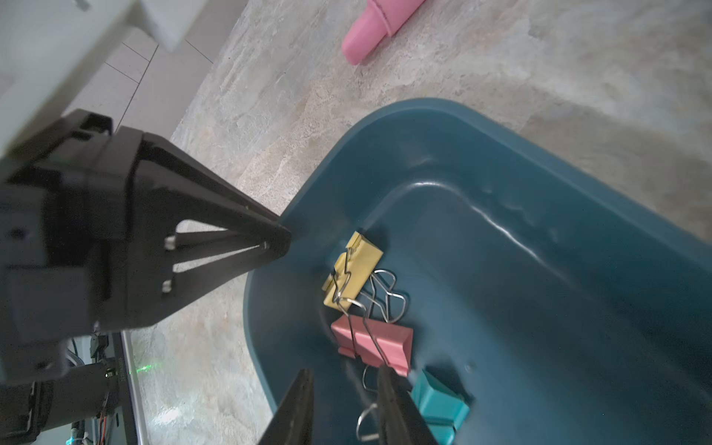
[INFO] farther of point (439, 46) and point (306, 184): Point (439, 46)
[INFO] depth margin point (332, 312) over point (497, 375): 5.4 centimeters
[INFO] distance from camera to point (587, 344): 11.9 centimeters
